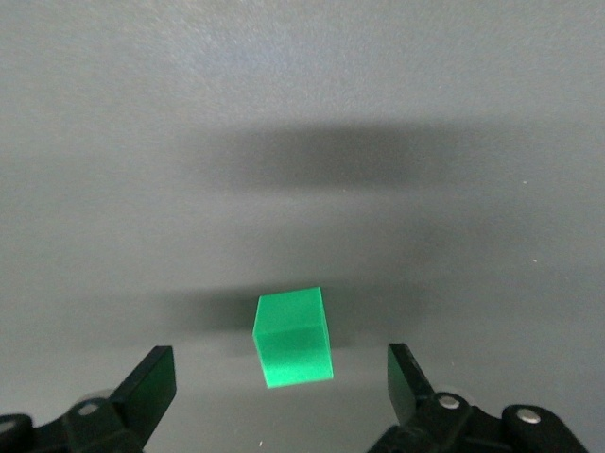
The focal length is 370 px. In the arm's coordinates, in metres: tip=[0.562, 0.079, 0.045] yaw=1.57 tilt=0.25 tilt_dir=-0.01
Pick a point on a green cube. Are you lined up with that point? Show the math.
Green cube: at (294, 337)
Going straight down, the gripper lands at: (284, 348)
Gap right in the picture ≈ 0.005 m
Gap up in the picture ≈ 0.006 m
Picture right, in the arm's axes = (cos(yaw), sin(yaw)) = (cos(1.57), sin(1.57)) = (0.001, 1.000)
Picture up, in the arm's axes = (-sin(yaw), cos(yaw)) = (-1.000, 0.001)
Move = gap right * picture right + gap up * picture up = 0.005 * (0.001, 1.000) + 0.006 * (-1.000, 0.001) = (-0.006, 0.005) m
Target = tip + move = (0.562, 0.079) + (-0.006, 0.005) = (0.556, 0.084) m
Length of the move = sqrt((-0.006)^2 + 0.005^2) = 0.008 m
Lined up (within 0.02 m)? 0.008 < 0.02, so yes
